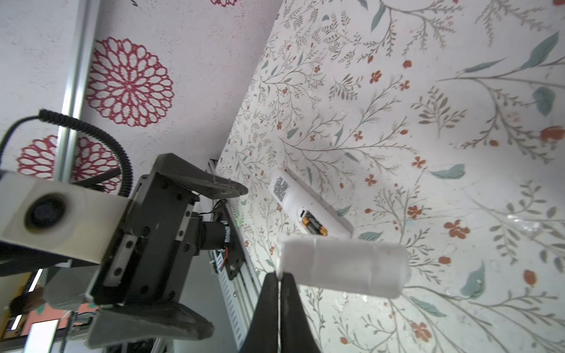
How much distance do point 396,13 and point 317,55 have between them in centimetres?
13.8

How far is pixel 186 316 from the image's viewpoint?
0.152 meters

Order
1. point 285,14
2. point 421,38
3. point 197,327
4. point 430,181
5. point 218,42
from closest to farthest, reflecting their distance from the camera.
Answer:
point 197,327, point 430,181, point 421,38, point 285,14, point 218,42

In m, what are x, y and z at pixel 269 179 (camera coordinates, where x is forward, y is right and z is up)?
(0.419, -0.027, -0.005)

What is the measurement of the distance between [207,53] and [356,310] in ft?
2.151

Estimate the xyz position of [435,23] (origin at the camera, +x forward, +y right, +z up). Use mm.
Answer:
(227, 176, 165)

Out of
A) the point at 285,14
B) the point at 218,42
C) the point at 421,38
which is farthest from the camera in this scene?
the point at 218,42

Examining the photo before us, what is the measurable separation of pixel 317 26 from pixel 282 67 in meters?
0.109

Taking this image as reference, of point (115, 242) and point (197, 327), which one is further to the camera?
point (115, 242)

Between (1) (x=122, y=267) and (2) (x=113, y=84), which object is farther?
(2) (x=113, y=84)

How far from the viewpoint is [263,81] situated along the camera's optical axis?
1.705 feet

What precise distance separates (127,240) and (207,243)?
1.023 feet

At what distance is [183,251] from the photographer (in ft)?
0.663

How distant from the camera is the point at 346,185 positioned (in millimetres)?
279

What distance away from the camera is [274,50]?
50.4cm

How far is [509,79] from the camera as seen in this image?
174 millimetres

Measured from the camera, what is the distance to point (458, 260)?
0.180 m

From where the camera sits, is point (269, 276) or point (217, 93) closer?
point (269, 276)

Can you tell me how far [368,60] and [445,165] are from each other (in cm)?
17.4

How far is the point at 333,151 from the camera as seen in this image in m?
0.307

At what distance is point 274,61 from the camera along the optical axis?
0.494m

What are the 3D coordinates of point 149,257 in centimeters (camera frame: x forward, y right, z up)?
(17.7, -11.8, -6.7)

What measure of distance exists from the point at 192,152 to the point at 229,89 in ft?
0.785
